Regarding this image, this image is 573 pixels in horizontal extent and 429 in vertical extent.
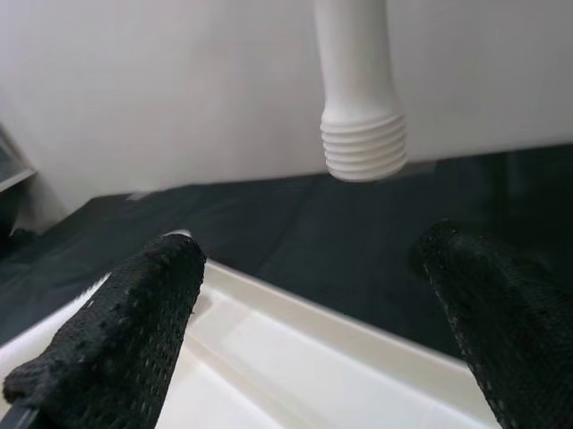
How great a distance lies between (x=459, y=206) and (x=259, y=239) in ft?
0.628

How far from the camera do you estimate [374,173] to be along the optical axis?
0.232m

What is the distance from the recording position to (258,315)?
0.850 ft

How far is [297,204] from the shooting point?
409 millimetres

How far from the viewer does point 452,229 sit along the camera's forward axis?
0.283ft

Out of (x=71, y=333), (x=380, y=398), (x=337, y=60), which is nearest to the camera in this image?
(x=71, y=333)

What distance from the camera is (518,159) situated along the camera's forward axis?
32.4 cm

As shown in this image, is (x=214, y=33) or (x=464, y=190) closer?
(x=464, y=190)

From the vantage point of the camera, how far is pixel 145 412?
0.218 feet

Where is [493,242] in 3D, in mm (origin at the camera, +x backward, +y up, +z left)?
(-75, -6, -42)

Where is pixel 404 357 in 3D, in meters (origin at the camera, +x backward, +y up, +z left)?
(-0.183, -0.073, -0.058)

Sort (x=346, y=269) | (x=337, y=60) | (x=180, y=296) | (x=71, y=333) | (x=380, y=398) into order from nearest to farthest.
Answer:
1. (x=71, y=333)
2. (x=180, y=296)
3. (x=380, y=398)
4. (x=337, y=60)
5. (x=346, y=269)

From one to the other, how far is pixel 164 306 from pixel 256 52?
1.363 ft

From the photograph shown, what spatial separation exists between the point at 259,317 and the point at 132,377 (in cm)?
20.0

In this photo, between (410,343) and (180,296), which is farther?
(410,343)

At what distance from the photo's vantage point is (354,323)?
21.0 centimetres

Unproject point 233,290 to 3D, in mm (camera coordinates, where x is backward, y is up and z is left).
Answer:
(-290, -61, 46)

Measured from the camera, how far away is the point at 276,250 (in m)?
0.344

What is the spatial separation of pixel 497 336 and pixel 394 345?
0.426ft

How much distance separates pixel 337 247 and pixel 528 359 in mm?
254

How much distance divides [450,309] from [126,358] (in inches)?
2.78

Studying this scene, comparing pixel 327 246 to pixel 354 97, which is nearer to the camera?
pixel 354 97

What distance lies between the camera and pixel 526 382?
61 mm
